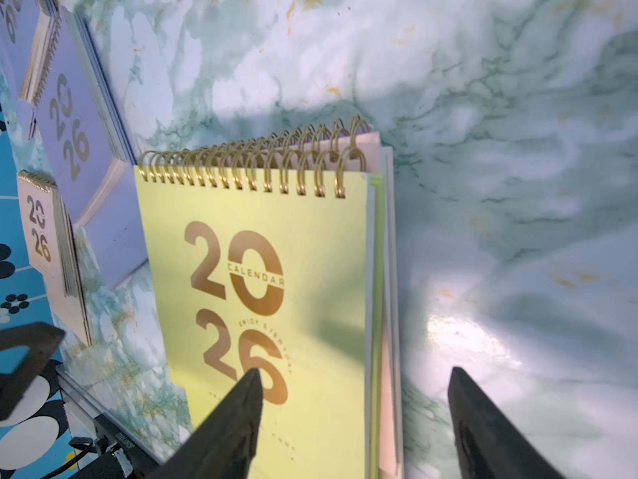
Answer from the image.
finger alignment to the yellow-green calendar (centimeters; count right and up as positive) = -3.4, +3.9
fingertips to the yellow-green calendar along approach axis (centimeters) = 3.8
